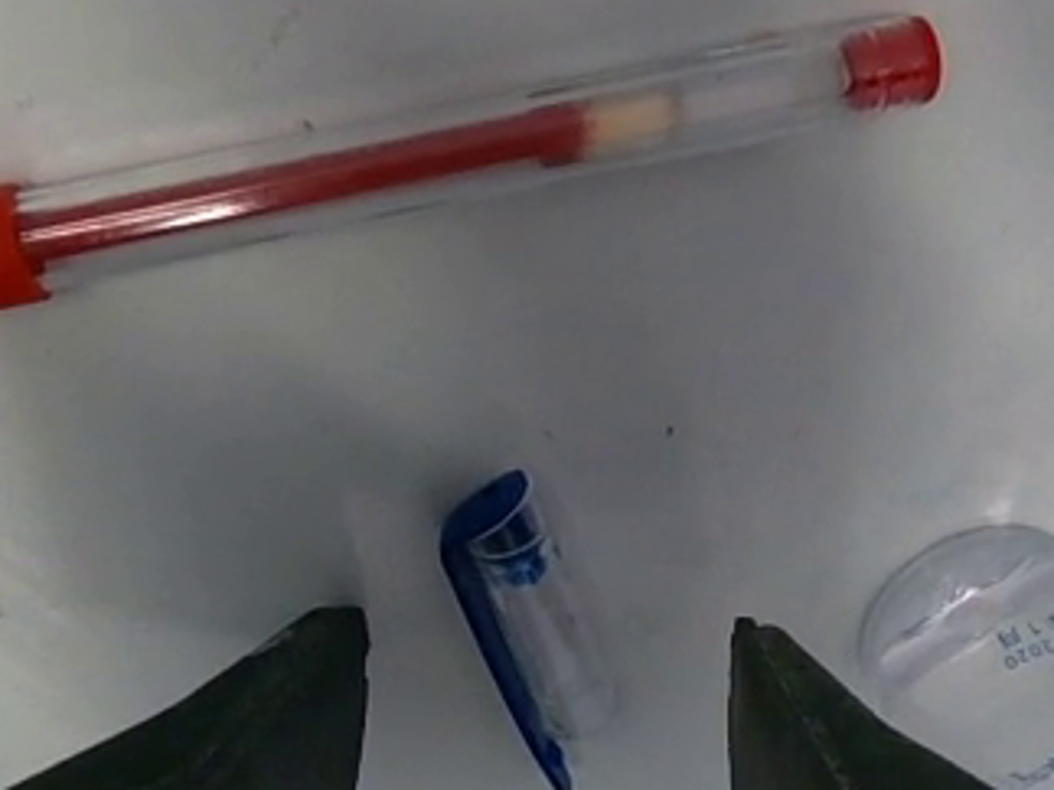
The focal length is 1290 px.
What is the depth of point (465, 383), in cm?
13.5
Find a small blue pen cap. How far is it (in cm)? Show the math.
Position in the image: (517, 592)
Edge pixels: (484, 655), (586, 611)
Span in pixels = sqrt((586 - 484)**2 + (655 - 611)**2) = 111 px
Physical span ~ 1.3 cm
Depth = focal length * physical span / span in pixels = 1290 * 1.3 / 111 = 15.1 cm
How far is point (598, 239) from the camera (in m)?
0.129
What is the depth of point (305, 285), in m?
0.125
